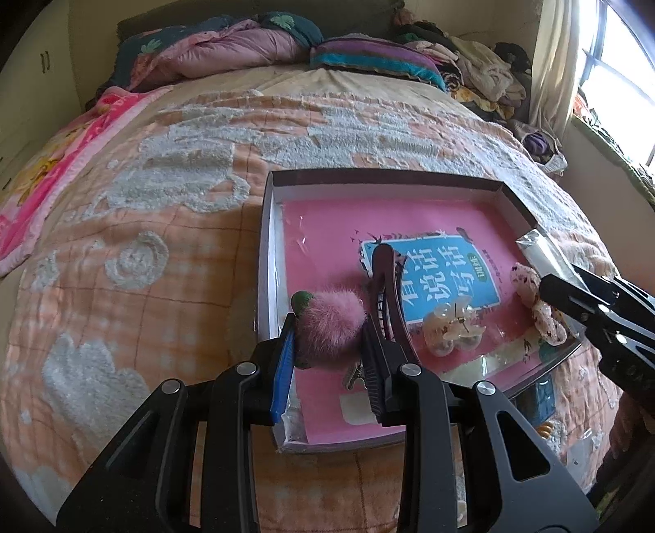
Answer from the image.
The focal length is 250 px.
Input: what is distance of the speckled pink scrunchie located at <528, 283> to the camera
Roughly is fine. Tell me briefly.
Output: Maybe 17 centimeters.
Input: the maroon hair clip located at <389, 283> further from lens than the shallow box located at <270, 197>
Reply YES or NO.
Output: NO
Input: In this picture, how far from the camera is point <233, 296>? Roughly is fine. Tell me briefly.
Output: It's roughly 18 centimeters from the lens.
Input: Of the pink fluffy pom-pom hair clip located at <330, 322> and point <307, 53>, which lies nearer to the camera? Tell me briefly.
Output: The nearer one is the pink fluffy pom-pom hair clip located at <330, 322>.
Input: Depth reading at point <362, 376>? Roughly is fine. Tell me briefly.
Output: The camera is 15 centimeters from point <362, 376>.
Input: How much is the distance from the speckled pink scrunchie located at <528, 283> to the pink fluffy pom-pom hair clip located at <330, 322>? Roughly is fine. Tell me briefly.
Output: ~18 centimeters
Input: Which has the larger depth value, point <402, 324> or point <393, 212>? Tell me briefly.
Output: Point <393, 212> is the farther one.
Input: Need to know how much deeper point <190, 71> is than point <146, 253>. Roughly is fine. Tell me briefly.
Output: 54 centimeters more distance.
